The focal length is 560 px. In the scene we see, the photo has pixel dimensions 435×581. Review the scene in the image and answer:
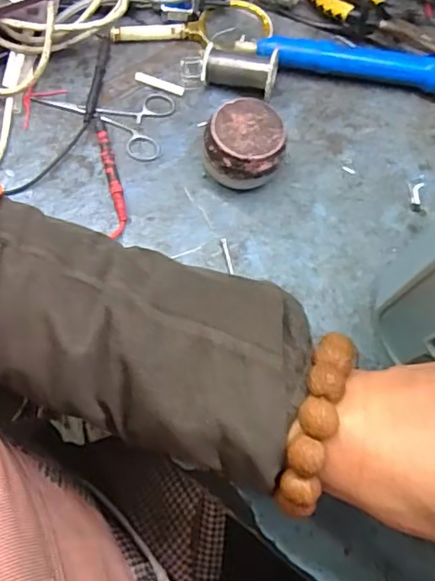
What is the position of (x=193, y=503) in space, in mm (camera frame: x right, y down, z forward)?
(-24, 170, 514)

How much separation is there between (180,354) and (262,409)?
0.048 meters

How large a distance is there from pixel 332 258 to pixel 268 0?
0.278 metres

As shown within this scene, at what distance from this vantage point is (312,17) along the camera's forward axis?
53.5 cm

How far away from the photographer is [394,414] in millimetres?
293

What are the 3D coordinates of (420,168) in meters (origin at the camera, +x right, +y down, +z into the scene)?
(0.168, -0.106, 0.485)

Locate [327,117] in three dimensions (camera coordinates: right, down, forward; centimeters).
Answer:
(9.8, -15.7, 49.6)

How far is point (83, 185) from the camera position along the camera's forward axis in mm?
444

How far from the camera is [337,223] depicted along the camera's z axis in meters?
0.459

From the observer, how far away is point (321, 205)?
1.517 ft

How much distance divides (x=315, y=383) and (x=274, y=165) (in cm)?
18.7

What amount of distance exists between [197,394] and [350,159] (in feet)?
0.895

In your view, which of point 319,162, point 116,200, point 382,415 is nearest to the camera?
point 382,415

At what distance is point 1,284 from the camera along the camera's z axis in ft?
1.016

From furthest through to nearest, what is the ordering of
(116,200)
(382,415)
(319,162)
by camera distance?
(319,162)
(116,200)
(382,415)

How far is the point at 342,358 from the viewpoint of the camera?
1.021 feet

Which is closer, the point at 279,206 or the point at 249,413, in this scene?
the point at 249,413

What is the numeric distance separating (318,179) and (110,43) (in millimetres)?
234

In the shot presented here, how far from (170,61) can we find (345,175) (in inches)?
7.48

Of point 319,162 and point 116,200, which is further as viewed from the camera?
point 319,162

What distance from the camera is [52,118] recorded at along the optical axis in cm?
45.9

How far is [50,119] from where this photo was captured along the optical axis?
459mm

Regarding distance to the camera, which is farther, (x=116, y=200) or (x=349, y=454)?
(x=116, y=200)
